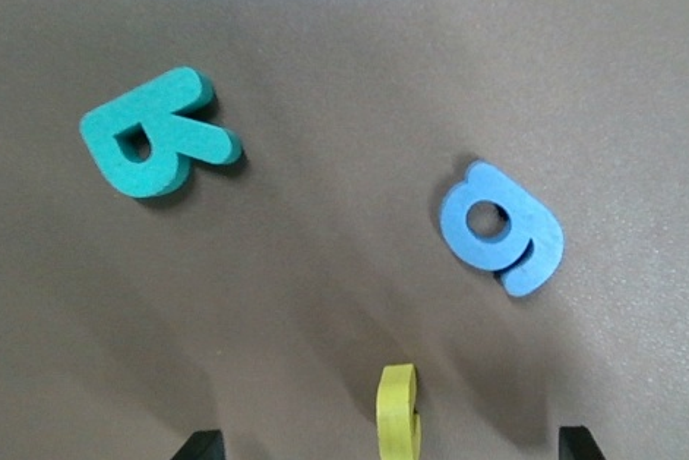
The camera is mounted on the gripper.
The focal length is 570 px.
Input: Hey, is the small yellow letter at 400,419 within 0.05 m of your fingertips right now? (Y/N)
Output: Y
